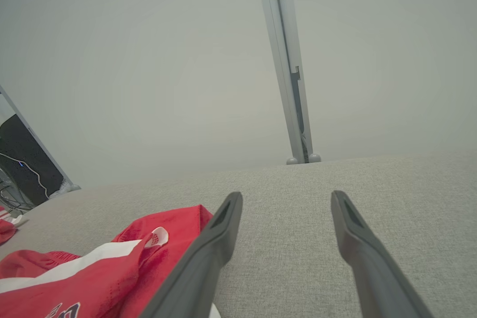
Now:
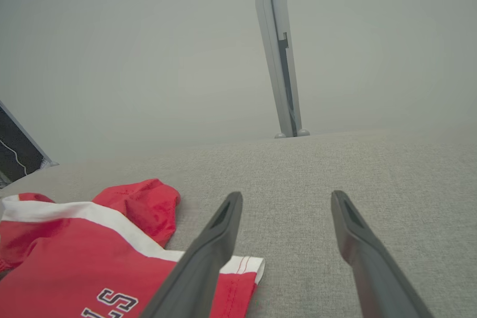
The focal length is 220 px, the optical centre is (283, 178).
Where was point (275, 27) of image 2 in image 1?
[287, 60]
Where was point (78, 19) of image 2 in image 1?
[107, 55]
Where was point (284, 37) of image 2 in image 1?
[296, 70]
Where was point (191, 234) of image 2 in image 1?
hidden
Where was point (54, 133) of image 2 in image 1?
[77, 157]
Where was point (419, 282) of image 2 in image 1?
[438, 310]
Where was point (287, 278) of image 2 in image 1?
[310, 306]
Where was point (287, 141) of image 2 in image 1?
[302, 168]
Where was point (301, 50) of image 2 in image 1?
[312, 80]
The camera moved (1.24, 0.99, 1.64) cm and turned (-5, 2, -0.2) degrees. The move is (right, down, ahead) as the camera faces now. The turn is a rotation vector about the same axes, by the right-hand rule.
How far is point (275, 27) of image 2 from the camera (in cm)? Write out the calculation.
In image 1: (287, 60)
Lens distortion: small
Corrected for the turn = (287, 60) rotated by (5, -2, 0.2) degrees = (280, 34)
Shift in y = 34 - 27 = 7 px, too small to triangulate
Estimated depth ≈ 54.1 cm
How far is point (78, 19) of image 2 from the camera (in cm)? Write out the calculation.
In image 1: (107, 55)
Lens distortion: too large to triangulate
Estimated depth ≈ 55.2 cm
